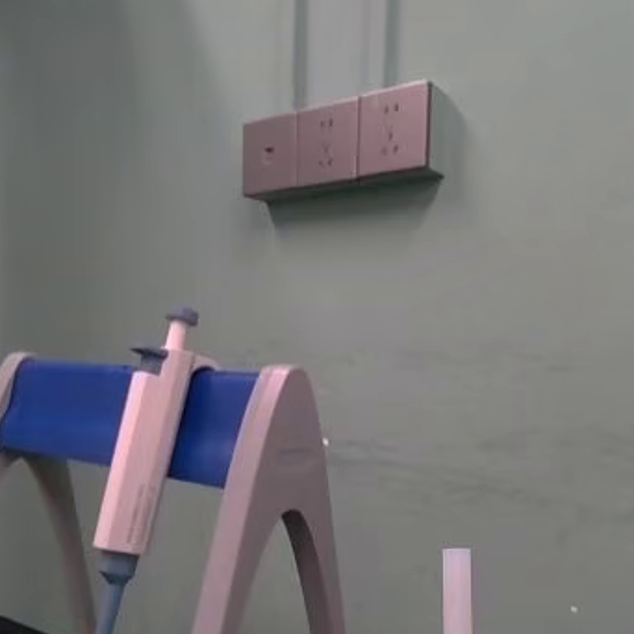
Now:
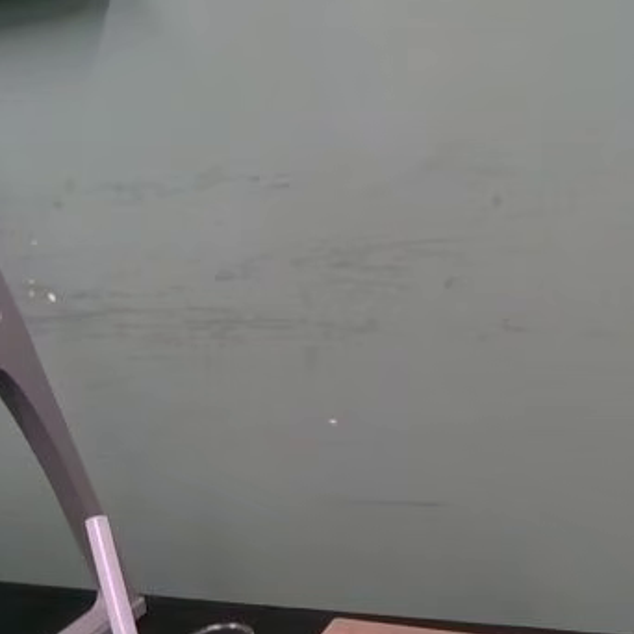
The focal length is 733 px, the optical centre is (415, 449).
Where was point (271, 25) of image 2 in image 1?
[578, 225]
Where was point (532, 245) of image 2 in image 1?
out of view
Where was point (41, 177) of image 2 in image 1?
[343, 337]
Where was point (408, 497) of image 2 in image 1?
out of view
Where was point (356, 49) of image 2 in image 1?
out of view
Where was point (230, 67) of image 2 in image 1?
[532, 259]
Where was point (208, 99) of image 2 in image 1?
[506, 284]
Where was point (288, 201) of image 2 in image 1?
[566, 383]
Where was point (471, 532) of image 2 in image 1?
out of view
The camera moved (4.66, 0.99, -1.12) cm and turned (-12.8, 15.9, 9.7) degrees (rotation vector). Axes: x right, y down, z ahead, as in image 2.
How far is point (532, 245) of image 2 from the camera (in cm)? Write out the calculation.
Match in image 1: out of view, so can't triangulate
Estimated depth ≈ 64.7 cm
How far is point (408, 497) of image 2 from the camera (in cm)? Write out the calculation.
Match in image 1: out of view, so can't triangulate
Estimated depth ≈ 75.9 cm
